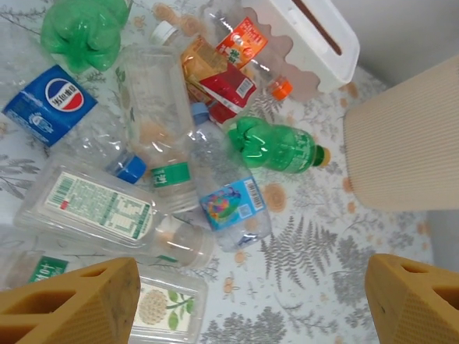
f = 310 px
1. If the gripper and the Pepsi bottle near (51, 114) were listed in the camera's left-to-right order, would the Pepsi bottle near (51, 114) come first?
yes
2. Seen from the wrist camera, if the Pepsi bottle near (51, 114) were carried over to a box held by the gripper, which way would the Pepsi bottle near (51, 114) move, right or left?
right
